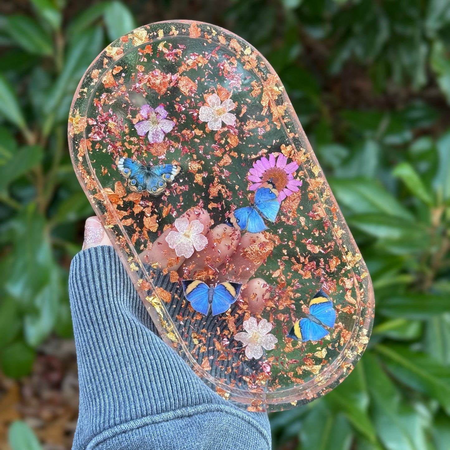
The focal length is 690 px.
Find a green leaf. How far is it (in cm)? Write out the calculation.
Position in the image: (71, 75)
Opposite edges: (44, 132), (96, 28)
Size in the image = √((96 - 44)² + (132 - 28)²) = 116 px
Physical size ≈ 8.6 cm
Distance from the camera = focal length × physical size / size in the image = 690 × 8.6 / 116 = 51.2 cm
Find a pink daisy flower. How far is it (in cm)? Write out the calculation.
Position in the image: (275, 174)
Opposite edges: (252, 167), (301, 183)
Size in the image = √((301 - 252)² + (183 - 167)²) = 52 px
Physical size ≈ 2.5 cm
Distance from the camera = focal length × physical size / size in the image = 690 × 2.5 / 52 = 33.2 cm
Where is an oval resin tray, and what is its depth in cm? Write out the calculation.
Position in the image: (222, 212)
Opposite edges: (128, 34), (317, 396)
Size in the image = √((317 - 128)² + (396 - 34)²) = 408 px
Physical size ≈ 20.3 cm
Distance from the camera = focal length × physical size / size in the image = 690 × 20.3 / 408 = 34.3 cm
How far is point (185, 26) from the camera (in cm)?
33.5
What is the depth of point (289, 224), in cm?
34.5
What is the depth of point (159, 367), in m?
0.299
